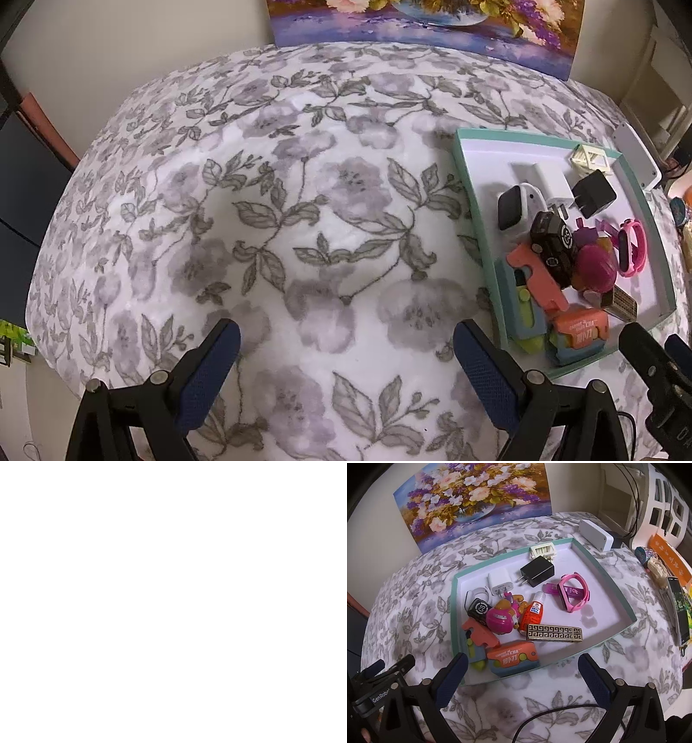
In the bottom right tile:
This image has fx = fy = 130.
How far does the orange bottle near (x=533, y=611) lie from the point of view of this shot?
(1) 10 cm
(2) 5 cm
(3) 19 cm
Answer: (3) 19 cm
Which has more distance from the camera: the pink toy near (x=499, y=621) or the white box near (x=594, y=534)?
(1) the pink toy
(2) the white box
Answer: (2) the white box
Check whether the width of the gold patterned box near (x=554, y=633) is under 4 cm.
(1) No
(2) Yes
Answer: (2) Yes
